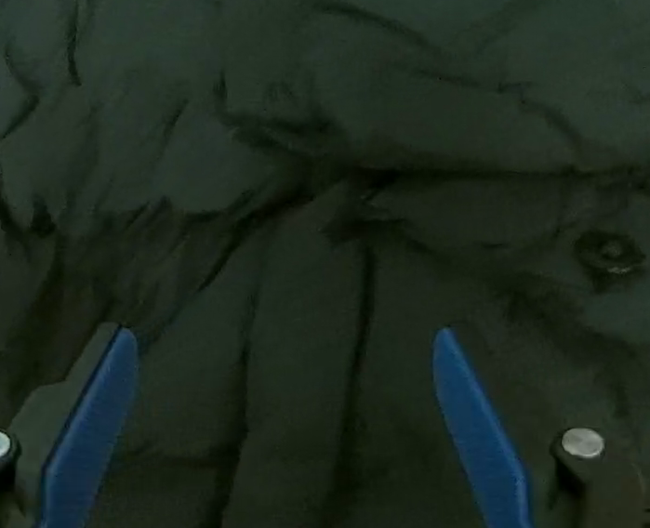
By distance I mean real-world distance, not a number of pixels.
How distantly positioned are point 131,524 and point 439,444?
0.141m

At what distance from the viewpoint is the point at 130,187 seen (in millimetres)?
293

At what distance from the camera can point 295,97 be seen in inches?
11.15

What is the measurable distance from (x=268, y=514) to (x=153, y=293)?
13.9 cm

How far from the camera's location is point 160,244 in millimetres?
306

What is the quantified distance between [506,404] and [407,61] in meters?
0.214

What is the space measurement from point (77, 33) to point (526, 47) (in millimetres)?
281

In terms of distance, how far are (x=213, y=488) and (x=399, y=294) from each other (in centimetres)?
11.8

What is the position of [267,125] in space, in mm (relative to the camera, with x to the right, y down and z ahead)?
(-29, -69, 278)

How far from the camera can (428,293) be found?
243mm

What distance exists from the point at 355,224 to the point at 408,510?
0.132m

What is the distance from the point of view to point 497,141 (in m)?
0.253

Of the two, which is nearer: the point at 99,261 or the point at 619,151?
the point at 619,151

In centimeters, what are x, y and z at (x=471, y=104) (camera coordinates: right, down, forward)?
(7.0, -7.3, 25.4)

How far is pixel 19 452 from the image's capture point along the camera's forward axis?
0.240 feet

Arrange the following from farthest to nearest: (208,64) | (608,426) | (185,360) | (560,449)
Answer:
(208,64), (185,360), (608,426), (560,449)

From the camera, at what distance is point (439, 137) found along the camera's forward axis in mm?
256

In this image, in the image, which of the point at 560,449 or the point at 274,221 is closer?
the point at 560,449

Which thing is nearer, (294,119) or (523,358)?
(523,358)

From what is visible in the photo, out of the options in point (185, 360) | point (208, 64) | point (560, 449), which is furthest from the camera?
point (208, 64)

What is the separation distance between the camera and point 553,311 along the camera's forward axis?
0.763 ft

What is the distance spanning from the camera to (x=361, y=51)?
0.273 metres

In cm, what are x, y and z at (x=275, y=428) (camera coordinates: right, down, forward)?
(-2.0, 6.9, 23.1)
